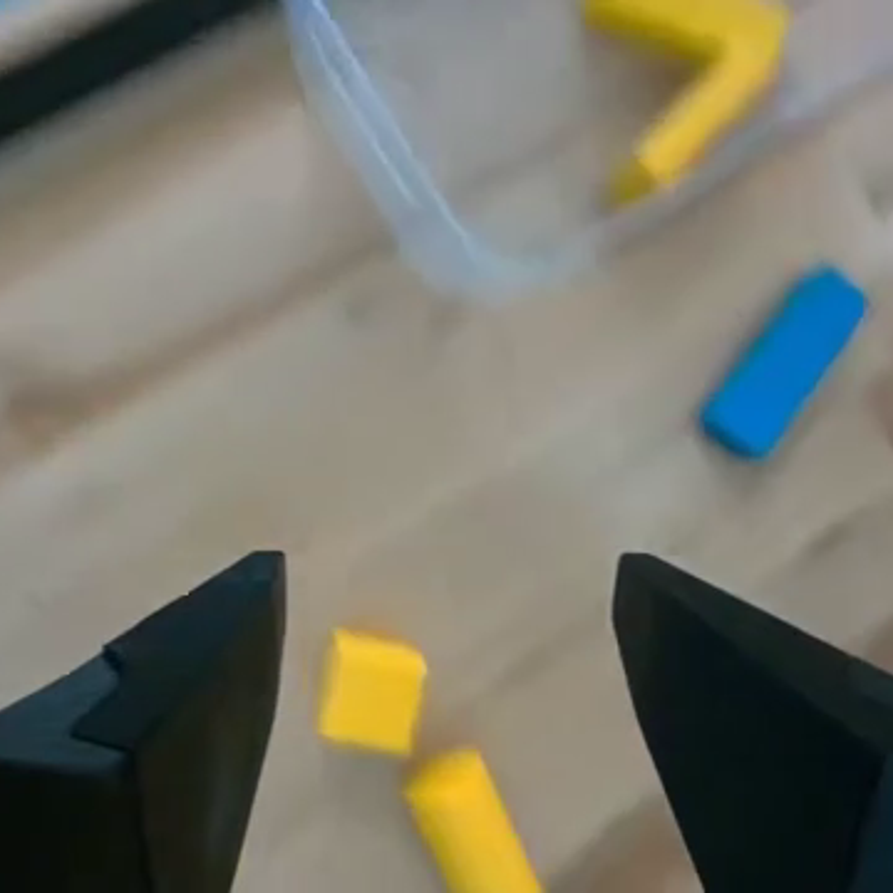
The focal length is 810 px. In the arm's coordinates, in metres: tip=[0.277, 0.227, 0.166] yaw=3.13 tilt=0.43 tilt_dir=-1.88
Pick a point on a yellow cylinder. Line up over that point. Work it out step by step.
Yellow cylinder: pixel (465, 819)
Spot straight below the gripper: (357, 536)
Offset right in the image ≈ 0.033 m
Offset up in the image ≈ -0.094 m
Image right, in the arm's axes = (cos(yaw), sin(yaw)) = (cos(3.13), sin(3.13)) = (-1.000, 0.012)
Image up, in the arm's axes = (-sin(yaw), cos(yaw)) = (-0.012, -1.000)
Move = offset right · image right + offset up · image up = 0.033 · (-1.000, 0.012) + (-0.094) · (-0.012, -1.000) = (-0.032, 0.094) m
New position = tip + move = (0.277, 0.227) + (-0.032, 0.094) = (0.245, 0.321) m
Length of the move = √((-0.032)² + 0.094²) = 0.099 m
Lined up before the move (within 0.02 m)? 0.099 ≥ 0.02, so no
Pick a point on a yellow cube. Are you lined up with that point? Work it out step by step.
Yellow cube: pixel (373, 690)
Spot straight below the gripper: (357, 536)
Offset right in the image ≈ 0.003 m
Offset up in the image ≈ -0.049 m
Image right, in the arm's axes = (cos(yaw), sin(yaw)) = (cos(3.13), sin(3.13)) = (-1.000, 0.012)
Image up, in the arm's axes = (-sin(yaw), cos(yaw)) = (-0.012, -1.000)
Move = offset right · image right + offset up · image up = 0.003 · (-1.000, 0.012) + (-0.049) · (-0.012, -1.000) = (-0.002, 0.049) m
New position = tip + move = (0.277, 0.227) + (-0.002, 0.049) = (0.275, 0.276) m
Length of the move = √((-0.002)² + 0.049²) = 0.049 m
Lined up (within 0.02 m)? 0.049 ≥ 0.02, so no
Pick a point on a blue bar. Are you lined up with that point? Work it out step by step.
Blue bar: pixel (785, 365)
Spot straight below the gripper: (357, 536)
Offset right in the image ≈ 0.158 m
Offset up in the image ≈ 0.062 m
Image right, in the arm's axes = (cos(yaw), sin(yaw)) = (cos(3.13), sin(3.13)) = (-1.000, 0.012)
Image up, in the arm's axes = (-sin(yaw), cos(yaw)) = (-0.012, -1.000)
Move = offset right · image right + offset up · image up = 0.158 · (-1.000, 0.012) + 0.062 · (-0.012, -1.000) = (-0.159, -0.060) m
New position = tip + move = (0.277, 0.227) + (-0.159, -0.060) = (0.118, 0.167) m
Length of the move = √((-0.159)² + (-0.060)²) = 0.170 m
Lined up (within 0.02 m)? 0.170 ≥ 0.02, so no
